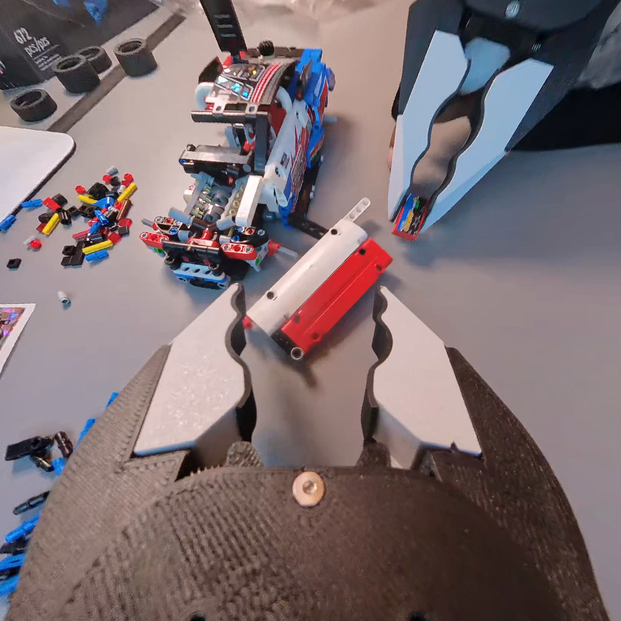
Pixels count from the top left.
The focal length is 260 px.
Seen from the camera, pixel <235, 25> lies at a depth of 0.21 meters.
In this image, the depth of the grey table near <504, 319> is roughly 0.17 meters.
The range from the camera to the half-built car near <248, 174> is 0.19 meters.
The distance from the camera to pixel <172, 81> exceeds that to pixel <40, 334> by 0.14 meters.
